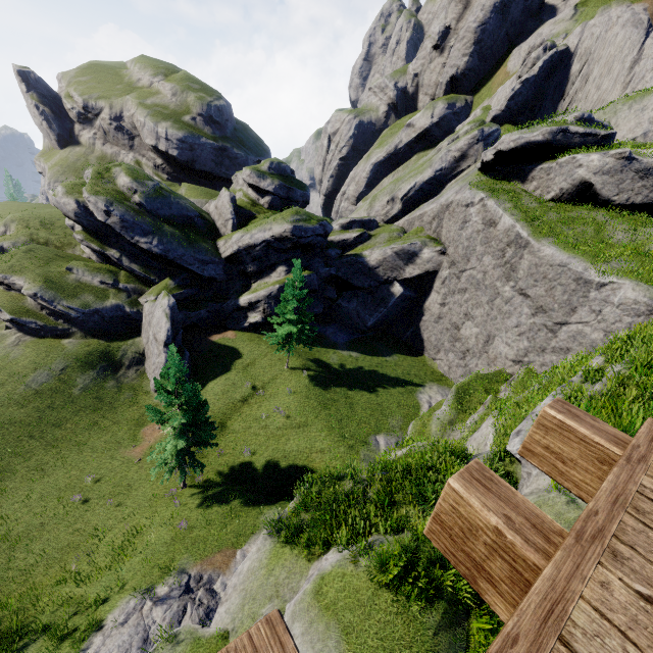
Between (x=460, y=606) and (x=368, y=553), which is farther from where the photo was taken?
(x=368, y=553)

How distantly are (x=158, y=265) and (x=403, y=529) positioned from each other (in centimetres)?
3604

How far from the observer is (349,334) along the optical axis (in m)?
40.2

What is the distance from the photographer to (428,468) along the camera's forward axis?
1188 cm

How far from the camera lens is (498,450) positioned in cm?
1336

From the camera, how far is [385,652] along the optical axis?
24.2 feet

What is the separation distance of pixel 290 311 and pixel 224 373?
9.44m

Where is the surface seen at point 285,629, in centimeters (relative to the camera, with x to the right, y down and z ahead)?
(-14, 104, 112)

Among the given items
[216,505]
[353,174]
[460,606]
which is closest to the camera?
[460,606]

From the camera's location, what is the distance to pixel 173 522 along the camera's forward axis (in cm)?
1869

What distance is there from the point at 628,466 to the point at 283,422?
1024 inches

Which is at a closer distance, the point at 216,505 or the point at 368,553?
the point at 368,553

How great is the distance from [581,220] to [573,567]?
3192 cm

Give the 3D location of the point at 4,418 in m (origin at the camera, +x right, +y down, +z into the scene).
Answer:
(-25.17, 7.22, 25.53)

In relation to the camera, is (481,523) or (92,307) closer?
(481,523)

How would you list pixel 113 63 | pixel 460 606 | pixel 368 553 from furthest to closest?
pixel 113 63 → pixel 368 553 → pixel 460 606

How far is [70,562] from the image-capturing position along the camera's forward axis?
18.2 metres

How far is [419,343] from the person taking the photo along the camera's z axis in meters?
38.6

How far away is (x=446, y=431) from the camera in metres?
22.5

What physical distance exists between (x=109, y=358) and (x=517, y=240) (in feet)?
126

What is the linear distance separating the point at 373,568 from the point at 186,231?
34.9 m

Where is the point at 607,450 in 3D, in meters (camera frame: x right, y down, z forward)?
(1.94, 0.86, 2.26)

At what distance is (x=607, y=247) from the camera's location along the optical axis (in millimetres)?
23203
